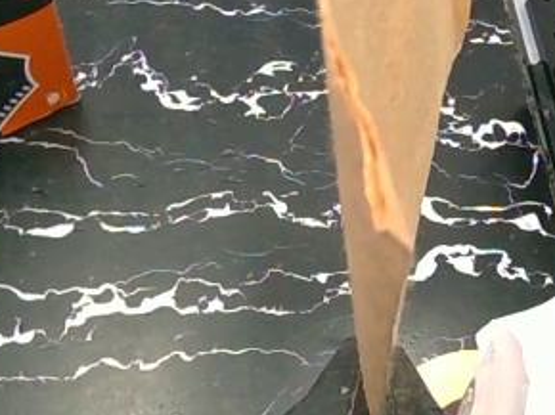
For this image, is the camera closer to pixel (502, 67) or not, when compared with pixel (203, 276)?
no
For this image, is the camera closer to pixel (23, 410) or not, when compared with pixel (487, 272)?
yes
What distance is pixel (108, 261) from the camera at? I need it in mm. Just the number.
474
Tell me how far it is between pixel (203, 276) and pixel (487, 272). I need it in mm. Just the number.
186
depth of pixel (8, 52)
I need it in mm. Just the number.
461
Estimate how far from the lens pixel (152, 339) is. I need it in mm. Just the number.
450
